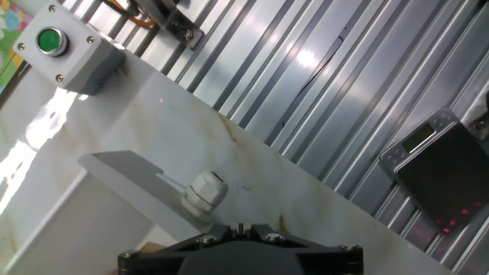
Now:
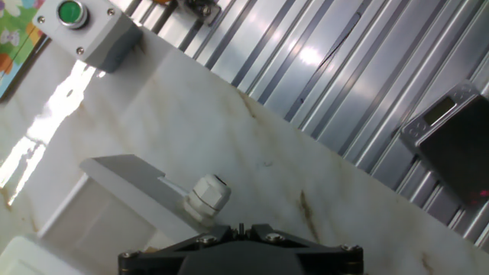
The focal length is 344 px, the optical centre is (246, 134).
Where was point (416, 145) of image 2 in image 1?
[394, 171]
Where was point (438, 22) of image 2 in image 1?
[419, 49]
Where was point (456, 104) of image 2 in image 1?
[435, 131]
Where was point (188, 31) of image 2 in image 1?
[171, 54]
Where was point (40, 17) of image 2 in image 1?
[20, 44]
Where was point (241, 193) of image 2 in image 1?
[220, 216]
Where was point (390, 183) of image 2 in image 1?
[368, 209]
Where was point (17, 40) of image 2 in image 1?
[0, 62]
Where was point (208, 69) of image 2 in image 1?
[190, 92]
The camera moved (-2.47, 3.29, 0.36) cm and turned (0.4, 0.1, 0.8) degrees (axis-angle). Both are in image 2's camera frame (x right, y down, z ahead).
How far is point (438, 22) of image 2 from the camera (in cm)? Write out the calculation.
In image 1: (419, 49)
Lens distortion: small
Without the rotation = (419, 49) rotated by (-0.4, -0.1, -0.8) degrees = (417, 49)
Disparity in y = 49 - 22 = 27 px
Pixels from centre = 49 - 134 = -85 px
Depth = (focal length · move down - pixels from centre · move ahead) / disparity = (344 · 3.29 - (-85) · 0.36) / 27 = (1131.76 - (-30.6)) / 27 = 1162.36 / 27 = 43.1 cm
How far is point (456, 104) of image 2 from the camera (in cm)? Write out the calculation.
In image 1: (435, 131)
Lens distortion: small
Without the rotation = (435, 131) rotated by (-0.4, -0.1, -0.8) degrees = (434, 131)
Disparity in y = 131 - 104 = 27 px
Pixels from centre = 131 - 134 = -3 px
Depth = (focal length · move down - pixels from centre · move ahead) / disparity = (344 · 3.29 - (-3) · 0.36) / 27 = (1131.76 - (-1.08)) / 27 = 1132.84 / 27 = 42.0 cm
